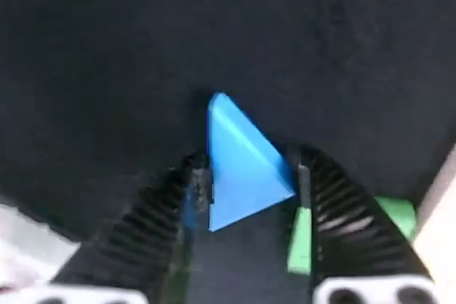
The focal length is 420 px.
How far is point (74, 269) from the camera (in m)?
0.08
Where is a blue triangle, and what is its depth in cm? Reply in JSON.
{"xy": [251, 170], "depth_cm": 12.8}
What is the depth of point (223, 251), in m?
0.16
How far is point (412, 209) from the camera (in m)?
0.14
